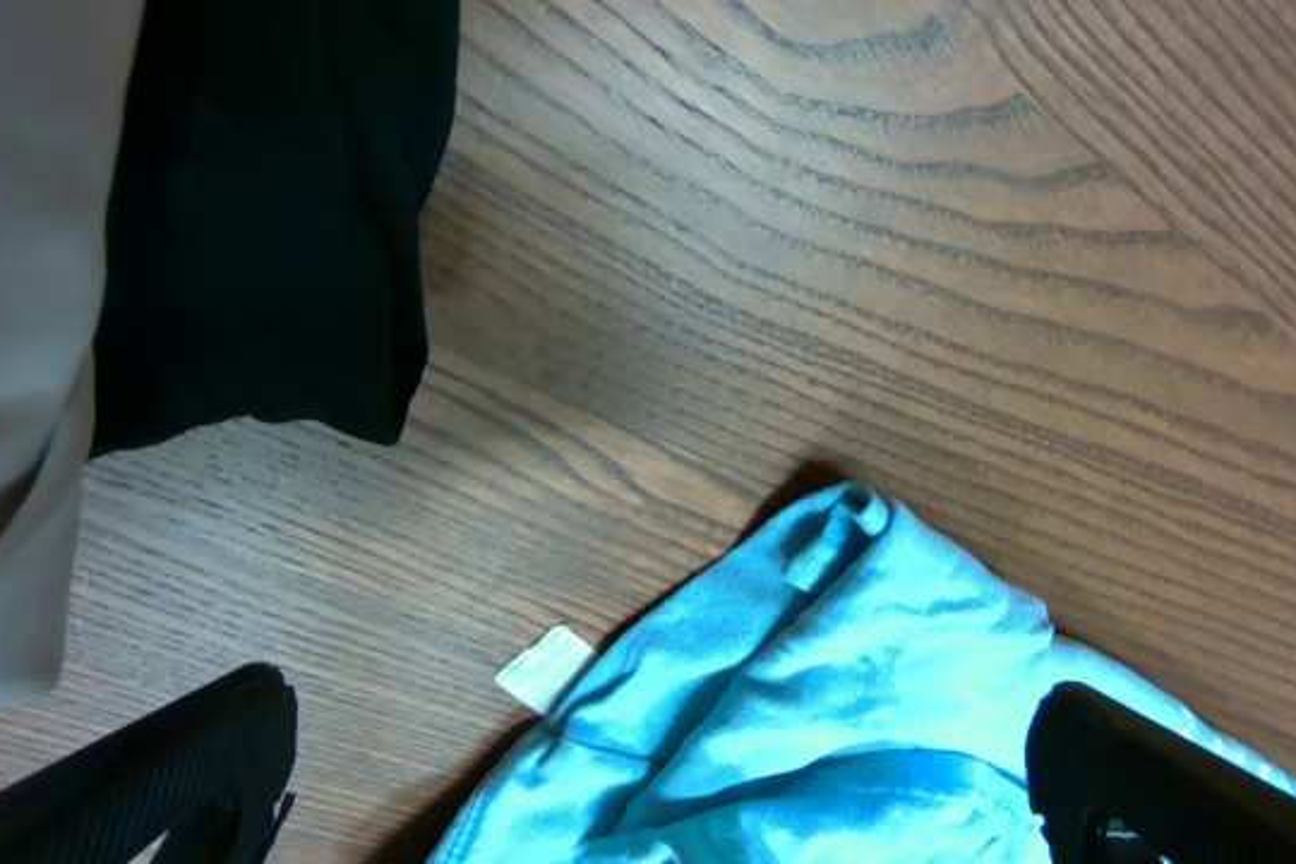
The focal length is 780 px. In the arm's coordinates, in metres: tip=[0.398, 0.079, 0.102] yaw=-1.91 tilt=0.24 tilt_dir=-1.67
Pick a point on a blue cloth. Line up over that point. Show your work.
Blue cloth: pixel (858, 709)
Going straight down, the gripper lands at: (562, 400)
Error right in the picture ≈ 0.074 m
Error up in the picture ≈ -0.085 m
Picture right, in the arm's axes = (cos(yaw), sin(yaw)) = (cos(-1.91), sin(-1.91)) = (-0.333, -0.943)
Picture up, in the arm's axes = (-sin(yaw), cos(yaw)) = (0.943, -0.333)
Move = error right × picture right + error up × picture up = 0.074 × (-0.333, -0.943) + (-0.085) × (0.943, -0.333) = (-0.105, -0.041) m
Target = tip + move = (0.398, 0.079) + (-0.105, -0.041) = (0.293, 0.038) m
Length of the move = √((-0.105)² + (-0.041)²) = 0.113 m
Already lined up (within 0.02 m)? 0.113 ≥ 0.02, so no
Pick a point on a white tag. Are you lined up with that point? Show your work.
White tag: pixel (541, 670)
Going straight down, the gripper lands at: (562, 400)
Error right in the picture ≈ -0.010 m
Error up in the picture ≈ -0.083 m
Picture right, in the arm's axes = (cos(yaw), sin(yaw)) = (cos(-1.91), sin(-1.91)) = (-0.333, -0.943)
Picture up, in the arm's axes = (-sin(yaw), cos(yaw)) = (0.943, -0.333)
Move = error right × picture right + error up × picture up = -0.010 × (-0.333, -0.943) + (-0.083) × (0.943, -0.333) = (-0.075, 0.037) m
Target = tip + move = (0.398, 0.079) + (-0.075, 0.037) = (0.323, 0.116) m
Length of the move = √((-0.075)² + 0.037²) = 0.084 m
Lined up (within 0.02 m)? 0.084 ≥ 0.02, so no
